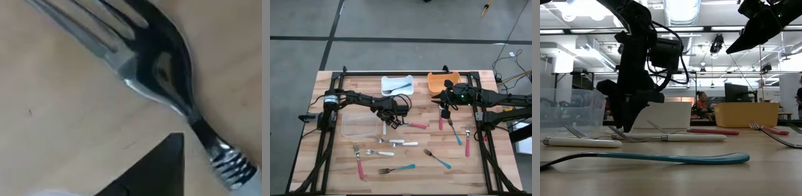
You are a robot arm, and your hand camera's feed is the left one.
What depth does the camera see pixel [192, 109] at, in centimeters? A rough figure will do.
Looks like 11 cm.
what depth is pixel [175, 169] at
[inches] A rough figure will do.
I'd say 3 in.
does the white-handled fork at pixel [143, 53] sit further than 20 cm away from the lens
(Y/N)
N
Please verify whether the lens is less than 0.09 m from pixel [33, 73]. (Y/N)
N
